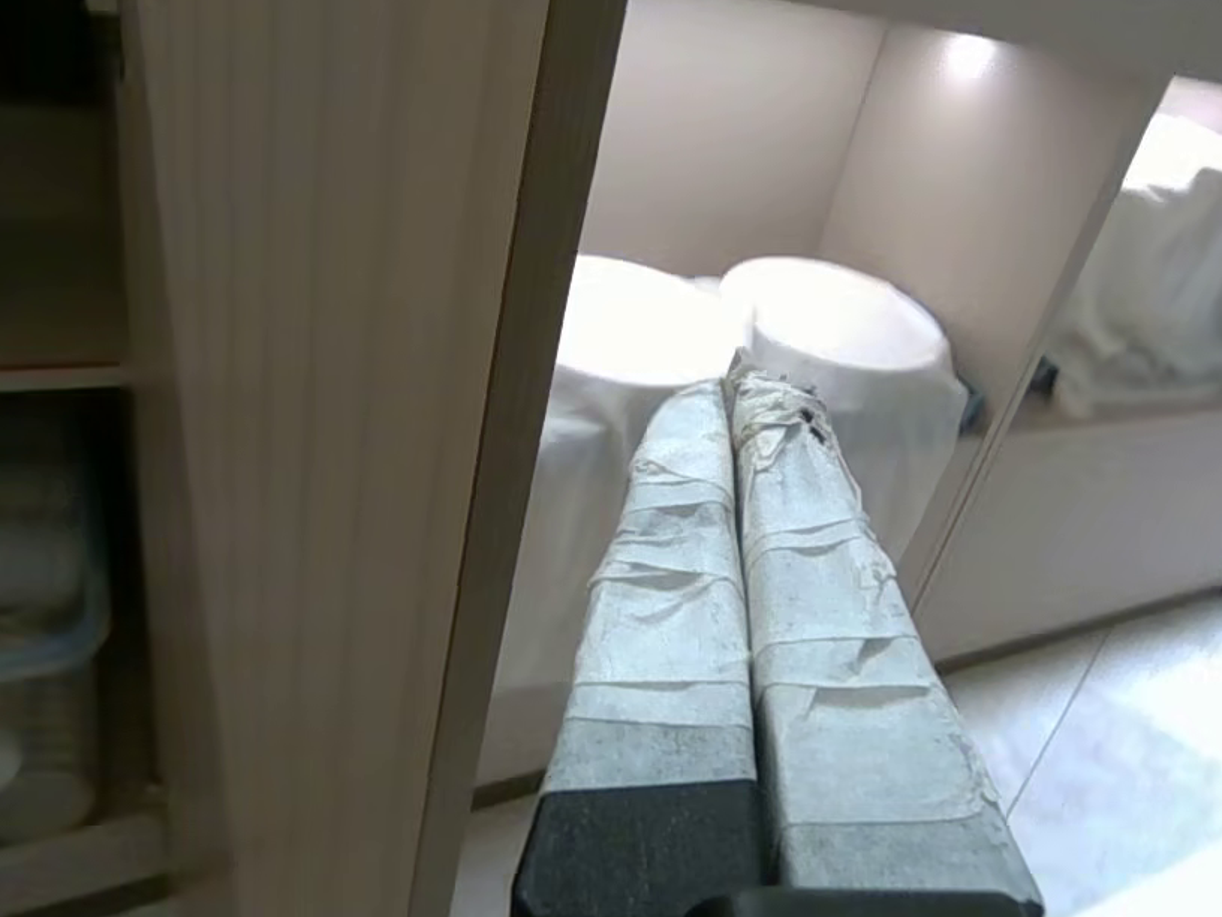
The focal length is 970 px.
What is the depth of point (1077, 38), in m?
0.783
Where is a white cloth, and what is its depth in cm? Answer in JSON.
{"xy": [843, 336], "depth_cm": 98.7}
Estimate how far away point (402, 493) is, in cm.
25.6
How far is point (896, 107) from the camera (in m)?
1.131
